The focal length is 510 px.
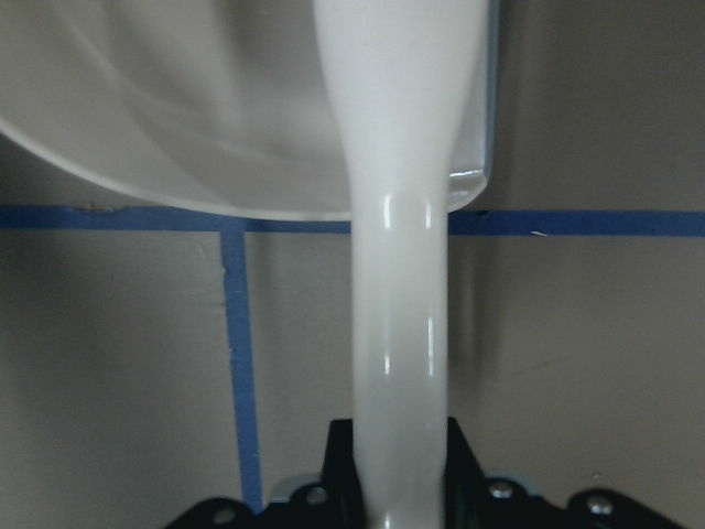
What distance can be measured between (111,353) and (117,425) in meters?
0.038

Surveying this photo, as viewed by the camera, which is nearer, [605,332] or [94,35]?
[94,35]

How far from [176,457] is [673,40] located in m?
0.261

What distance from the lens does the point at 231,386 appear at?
22.4 centimetres

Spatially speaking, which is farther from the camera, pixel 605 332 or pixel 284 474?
pixel 284 474

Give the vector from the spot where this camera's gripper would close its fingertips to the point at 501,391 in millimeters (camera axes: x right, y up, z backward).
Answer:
(51, 4, -59)

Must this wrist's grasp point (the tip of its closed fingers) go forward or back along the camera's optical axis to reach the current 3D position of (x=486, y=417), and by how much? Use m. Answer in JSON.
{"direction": "forward", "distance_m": 0.063}

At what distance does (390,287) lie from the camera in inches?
4.81

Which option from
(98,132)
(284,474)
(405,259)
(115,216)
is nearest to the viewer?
(405,259)

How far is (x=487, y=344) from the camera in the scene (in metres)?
0.212

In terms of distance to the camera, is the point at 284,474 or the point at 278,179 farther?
the point at 284,474

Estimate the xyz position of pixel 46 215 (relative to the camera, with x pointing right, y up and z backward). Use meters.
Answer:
(-0.121, 0.020, -0.201)

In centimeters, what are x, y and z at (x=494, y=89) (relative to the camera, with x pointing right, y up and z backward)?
(4.9, 6.1, -17.8)

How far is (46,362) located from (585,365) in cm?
23.2

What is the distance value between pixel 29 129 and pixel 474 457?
15.3 centimetres

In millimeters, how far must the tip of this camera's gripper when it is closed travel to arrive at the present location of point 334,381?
65

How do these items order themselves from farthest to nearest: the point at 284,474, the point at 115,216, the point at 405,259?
the point at 284,474 > the point at 115,216 > the point at 405,259

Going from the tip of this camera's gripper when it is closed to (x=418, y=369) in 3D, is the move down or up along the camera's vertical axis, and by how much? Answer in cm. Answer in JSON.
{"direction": "up", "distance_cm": 3.3}

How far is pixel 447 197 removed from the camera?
0.125 metres

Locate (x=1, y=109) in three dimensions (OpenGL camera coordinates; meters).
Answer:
(-0.102, 0.046, -0.147)

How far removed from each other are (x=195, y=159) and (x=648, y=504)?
0.249m

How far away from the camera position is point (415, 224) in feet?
0.397

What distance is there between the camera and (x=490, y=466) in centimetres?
23.3

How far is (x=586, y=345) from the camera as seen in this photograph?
0.690ft

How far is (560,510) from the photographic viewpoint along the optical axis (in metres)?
0.114

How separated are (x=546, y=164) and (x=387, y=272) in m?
0.097

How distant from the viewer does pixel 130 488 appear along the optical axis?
246mm
